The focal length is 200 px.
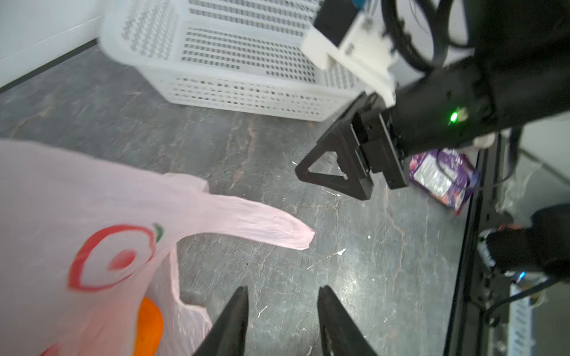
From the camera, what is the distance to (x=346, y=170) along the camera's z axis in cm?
17.1

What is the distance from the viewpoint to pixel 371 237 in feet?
1.05

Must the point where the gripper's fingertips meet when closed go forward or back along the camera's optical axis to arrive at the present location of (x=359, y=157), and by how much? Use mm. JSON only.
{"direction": "forward", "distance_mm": 63}

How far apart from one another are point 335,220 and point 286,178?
0.10 meters

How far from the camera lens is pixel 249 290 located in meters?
0.26

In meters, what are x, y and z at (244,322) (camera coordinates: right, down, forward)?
(-0.016, 0.056, 0.083)

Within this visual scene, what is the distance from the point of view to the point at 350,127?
0.491ft

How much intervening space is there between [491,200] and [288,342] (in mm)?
453

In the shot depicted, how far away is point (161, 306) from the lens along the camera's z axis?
0.23 m

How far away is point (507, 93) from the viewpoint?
11.8 cm

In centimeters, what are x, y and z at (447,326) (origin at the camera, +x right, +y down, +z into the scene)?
(24.5, 20.4, 29.6)

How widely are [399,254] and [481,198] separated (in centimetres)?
22.9

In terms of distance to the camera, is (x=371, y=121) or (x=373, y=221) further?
(x=373, y=221)

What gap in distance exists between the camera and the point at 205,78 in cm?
25.7

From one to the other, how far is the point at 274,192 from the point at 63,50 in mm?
419

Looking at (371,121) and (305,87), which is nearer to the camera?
(371,121)

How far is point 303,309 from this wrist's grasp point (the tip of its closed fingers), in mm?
202

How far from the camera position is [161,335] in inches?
8.75

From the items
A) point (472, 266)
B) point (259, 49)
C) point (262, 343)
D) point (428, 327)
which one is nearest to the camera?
point (262, 343)

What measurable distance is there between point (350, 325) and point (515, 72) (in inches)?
6.24

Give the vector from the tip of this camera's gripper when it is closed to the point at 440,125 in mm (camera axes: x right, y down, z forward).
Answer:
(113, -87, 48)

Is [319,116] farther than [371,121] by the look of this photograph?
Yes

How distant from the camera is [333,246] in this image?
0.30 metres

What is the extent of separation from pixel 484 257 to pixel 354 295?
24.9 cm

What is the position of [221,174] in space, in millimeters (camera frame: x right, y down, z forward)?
(-94, -7, 303)

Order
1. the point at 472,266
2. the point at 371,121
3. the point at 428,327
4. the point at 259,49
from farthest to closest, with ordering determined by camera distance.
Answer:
the point at 259,49 > the point at 472,266 > the point at 428,327 > the point at 371,121

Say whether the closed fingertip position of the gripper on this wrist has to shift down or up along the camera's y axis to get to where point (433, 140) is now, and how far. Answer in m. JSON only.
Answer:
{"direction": "up", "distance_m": 0.078}
